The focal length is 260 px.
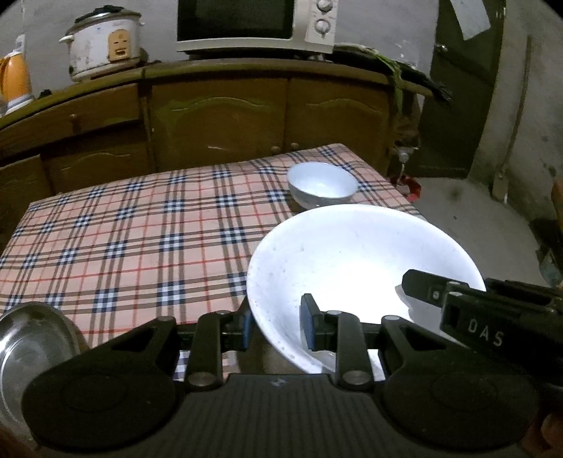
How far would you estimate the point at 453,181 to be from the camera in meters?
1.74

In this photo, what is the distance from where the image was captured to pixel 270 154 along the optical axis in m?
0.74

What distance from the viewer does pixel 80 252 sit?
35.0cm

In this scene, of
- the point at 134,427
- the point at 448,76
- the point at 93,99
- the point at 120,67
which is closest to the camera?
the point at 134,427

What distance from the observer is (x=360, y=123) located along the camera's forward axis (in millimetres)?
735

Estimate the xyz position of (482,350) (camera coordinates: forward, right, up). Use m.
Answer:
(0.070, 0.076, -0.042)

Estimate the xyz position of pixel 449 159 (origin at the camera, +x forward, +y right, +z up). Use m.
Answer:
(1.642, 1.301, 0.620)

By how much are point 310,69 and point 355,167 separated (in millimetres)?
299

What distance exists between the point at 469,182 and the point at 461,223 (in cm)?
82.0

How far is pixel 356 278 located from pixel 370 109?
2.324 feet

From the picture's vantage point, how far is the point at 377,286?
7.47 inches

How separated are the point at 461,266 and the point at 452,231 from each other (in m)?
1.38

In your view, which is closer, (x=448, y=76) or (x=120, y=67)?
(x=120, y=67)

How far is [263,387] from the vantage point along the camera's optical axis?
0.191ft

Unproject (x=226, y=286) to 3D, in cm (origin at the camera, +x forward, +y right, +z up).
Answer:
(33.7, -7.1, -6.2)

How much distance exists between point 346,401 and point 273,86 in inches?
28.24

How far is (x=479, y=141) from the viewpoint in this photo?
159.9 centimetres

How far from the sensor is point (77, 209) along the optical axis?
43.5cm

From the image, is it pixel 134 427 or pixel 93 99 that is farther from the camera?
pixel 93 99

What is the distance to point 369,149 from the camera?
0.80 meters

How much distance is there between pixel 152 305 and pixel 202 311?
0.225 feet

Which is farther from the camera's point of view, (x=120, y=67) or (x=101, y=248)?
(x=120, y=67)

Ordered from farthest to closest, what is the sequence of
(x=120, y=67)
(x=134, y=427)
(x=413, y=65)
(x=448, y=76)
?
(x=448, y=76)
(x=413, y=65)
(x=120, y=67)
(x=134, y=427)
